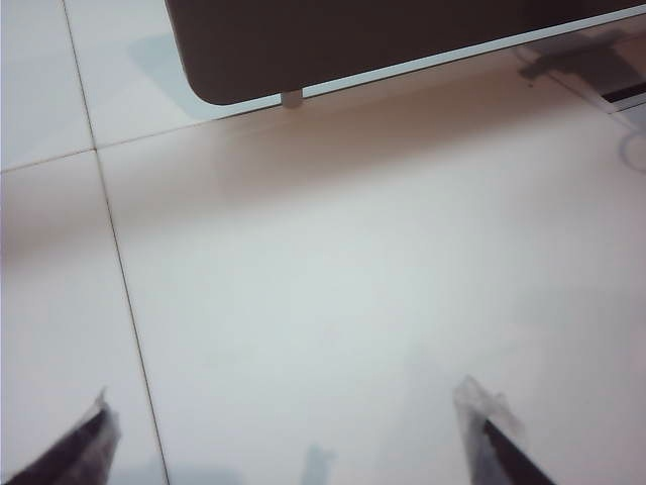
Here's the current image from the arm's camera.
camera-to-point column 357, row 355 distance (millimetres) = 319
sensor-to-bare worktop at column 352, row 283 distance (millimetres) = 355
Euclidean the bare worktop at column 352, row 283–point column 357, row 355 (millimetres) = 59
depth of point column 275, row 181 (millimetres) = 422
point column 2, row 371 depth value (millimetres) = 308
